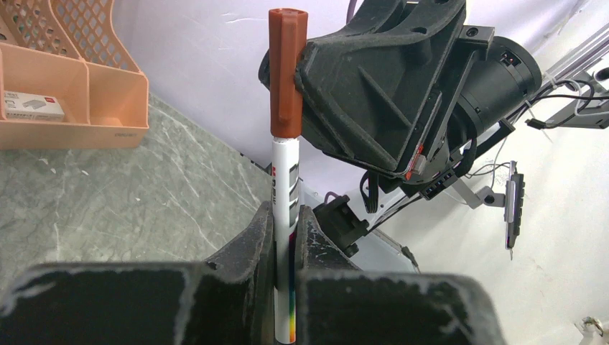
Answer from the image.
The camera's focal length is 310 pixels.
the spot at pixel (172, 26) distance from lens (centimeters): 57.4
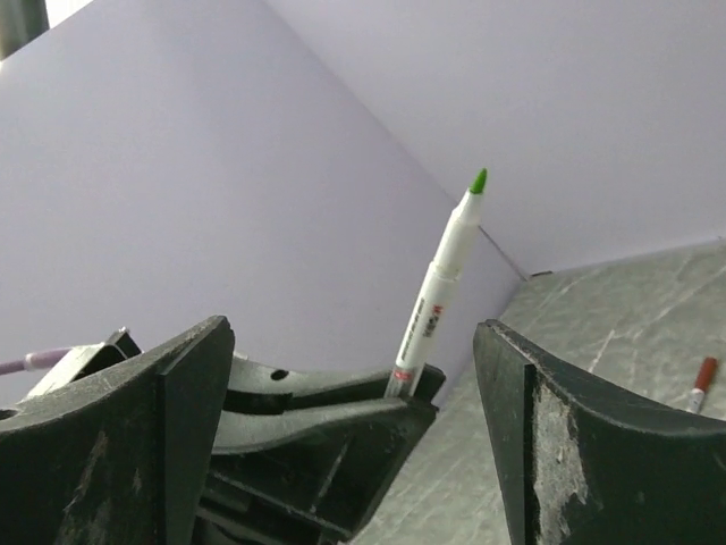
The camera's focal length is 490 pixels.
the spot at pixel (342, 383) distance from lens (centimeters): 21.2
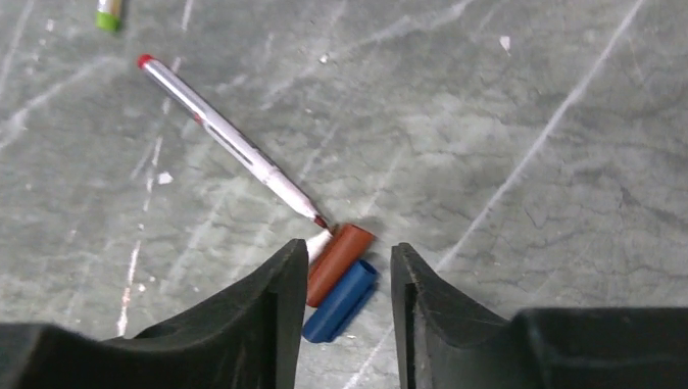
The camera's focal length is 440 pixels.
the spot at pixel (75, 229) distance from lens (centimeters): 26.1
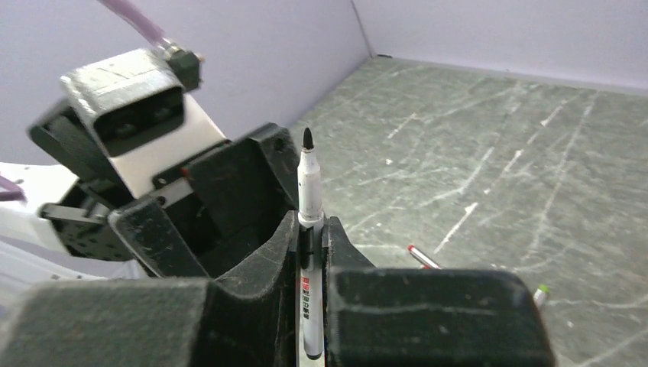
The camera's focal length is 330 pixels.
the spot at pixel (244, 222) distance from lens (centimeters): 19.7
